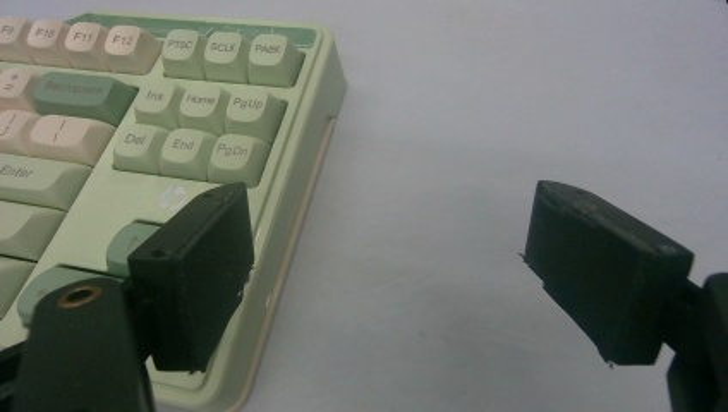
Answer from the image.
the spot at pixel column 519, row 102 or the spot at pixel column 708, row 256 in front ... The spot at pixel column 708, row 256
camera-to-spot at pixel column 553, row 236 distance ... 8.6 centimetres
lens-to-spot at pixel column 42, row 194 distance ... 12.7 centimetres
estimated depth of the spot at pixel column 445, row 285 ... 13.3 centimetres
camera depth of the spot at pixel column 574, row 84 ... 17.8 centimetres
